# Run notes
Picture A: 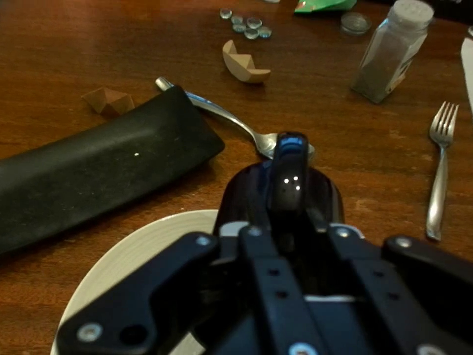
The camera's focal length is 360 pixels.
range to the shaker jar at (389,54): 0.407 m
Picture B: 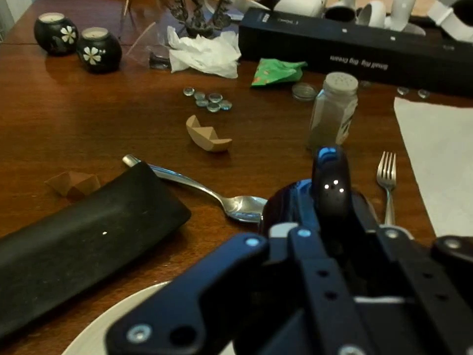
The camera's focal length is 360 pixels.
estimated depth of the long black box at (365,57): 0.606 m
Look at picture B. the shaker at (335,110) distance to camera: 0.438 m
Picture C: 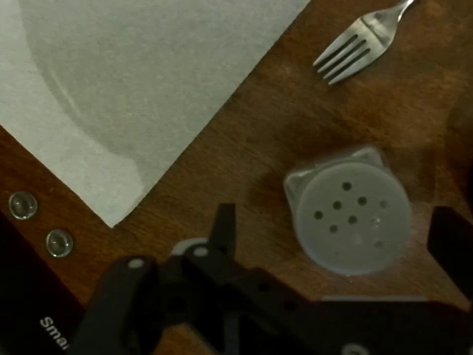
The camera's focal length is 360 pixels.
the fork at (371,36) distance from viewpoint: 0.204 m
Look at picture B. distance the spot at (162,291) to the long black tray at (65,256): 0.290 m
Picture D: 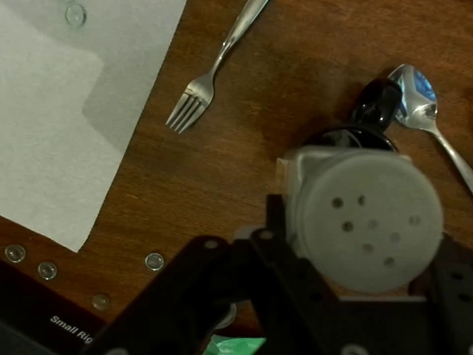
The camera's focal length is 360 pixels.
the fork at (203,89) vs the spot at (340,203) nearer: the spot at (340,203)
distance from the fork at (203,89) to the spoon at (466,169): 0.247 m
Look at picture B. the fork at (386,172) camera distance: 0.464 m
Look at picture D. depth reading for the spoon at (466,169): 0.310 m
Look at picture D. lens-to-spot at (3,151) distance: 0.365 m
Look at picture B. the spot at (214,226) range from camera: 0.405 m
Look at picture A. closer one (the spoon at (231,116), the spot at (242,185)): the spot at (242,185)
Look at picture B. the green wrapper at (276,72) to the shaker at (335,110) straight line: 0.190 m
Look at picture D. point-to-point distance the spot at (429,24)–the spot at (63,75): 0.328 m
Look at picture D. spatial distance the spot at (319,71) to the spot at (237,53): 0.074 m
